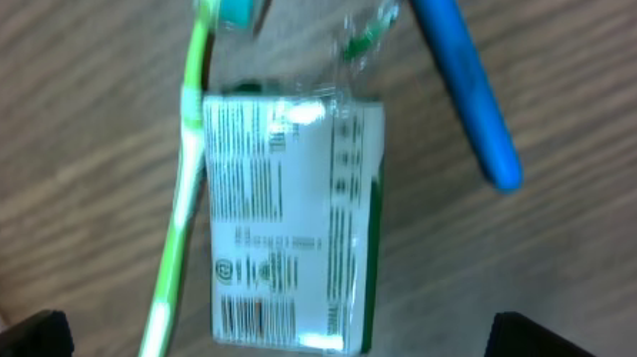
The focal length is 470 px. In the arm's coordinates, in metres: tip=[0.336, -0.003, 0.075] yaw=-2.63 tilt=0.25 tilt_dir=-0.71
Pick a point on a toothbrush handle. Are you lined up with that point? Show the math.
Toothbrush handle: at (442, 22)
Going straight down, the gripper lands at: (287, 242)
Offset right in the image: about 0.048 m
Offset up in the image: about 0.071 m
Image right, in the arm's axes = (cos(yaw), sin(yaw)) = (cos(-2.63), sin(-2.63)) = (-0.872, -0.490)
Image up, in the arm's axes = (-sin(yaw), cos(yaw)) = (0.490, -0.872)
Move = offset right * image right + offset up * image up = 0.048 * (-0.872, -0.490) + 0.071 * (0.490, -0.872) = (-0.007, -0.085) m
New position = tip + move = (0.336, -0.003) + (-0.007, -0.085) = (0.329, -0.088) m
Length of the move = sqrt((-0.007)^2 + (-0.085)^2) = 0.085 m
Lined up (within 0.02 m)? 0.085 >= 0.02, so no
